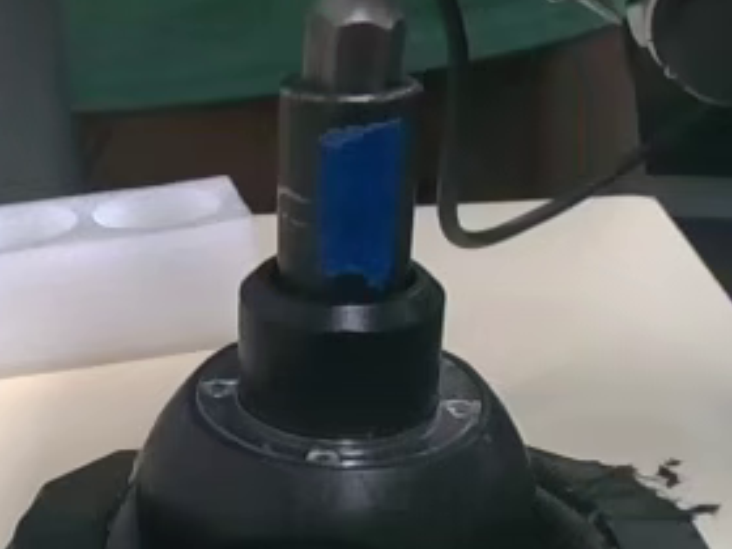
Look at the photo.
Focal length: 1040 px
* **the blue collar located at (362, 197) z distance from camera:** 7 cm
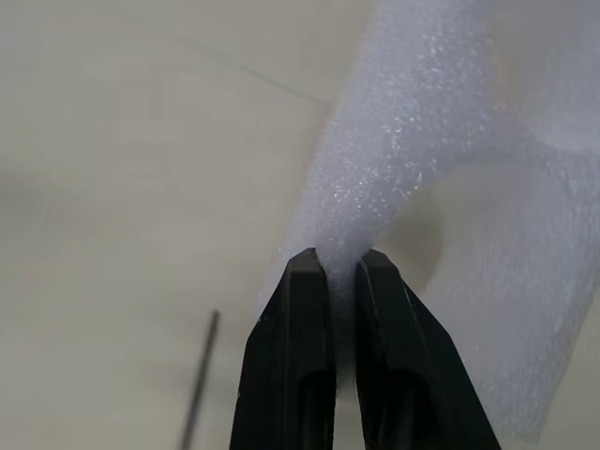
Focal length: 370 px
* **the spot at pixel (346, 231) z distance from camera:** 8 cm
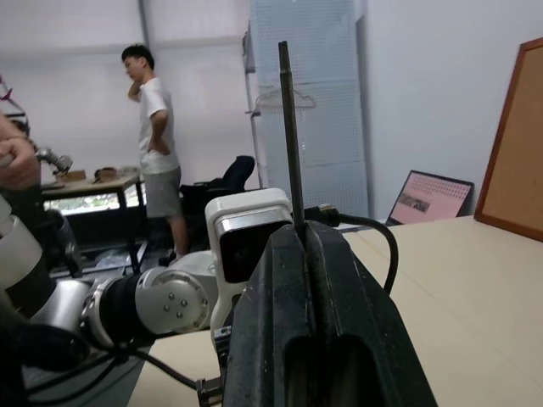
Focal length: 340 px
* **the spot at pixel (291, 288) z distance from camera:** 7 cm
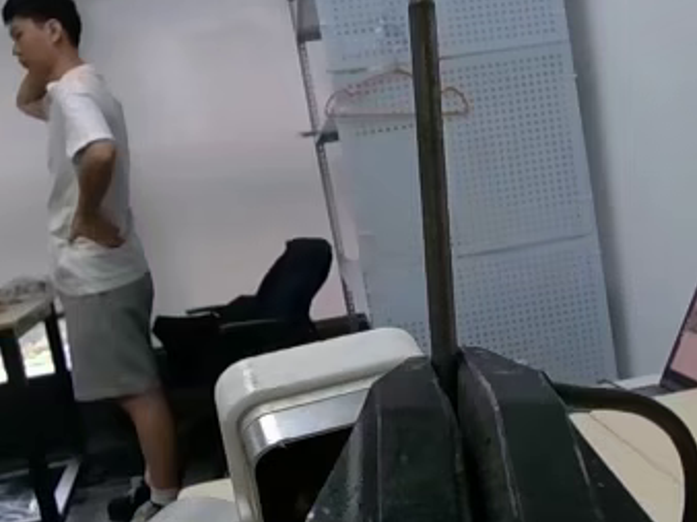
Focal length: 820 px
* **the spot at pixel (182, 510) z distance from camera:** 27 cm
